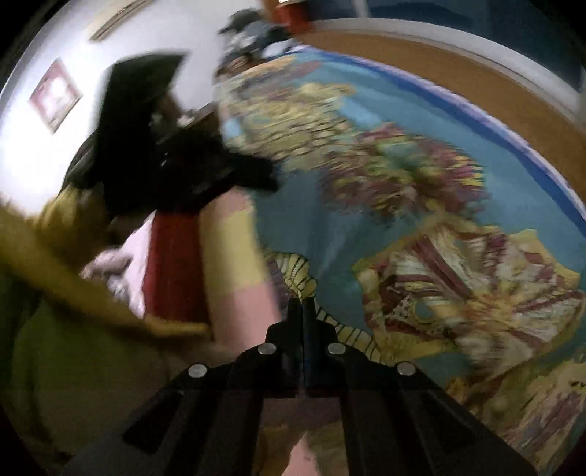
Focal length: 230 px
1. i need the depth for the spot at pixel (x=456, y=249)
Approx. 15.5 cm
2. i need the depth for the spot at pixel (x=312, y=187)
Approx. 23.6 cm
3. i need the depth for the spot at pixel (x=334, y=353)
Approx. 8.4 cm
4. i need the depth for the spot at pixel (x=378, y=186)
Approx. 21.1 cm
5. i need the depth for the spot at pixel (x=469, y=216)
Approx. 16.4 cm
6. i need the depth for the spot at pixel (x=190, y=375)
Approx. 6.7 cm
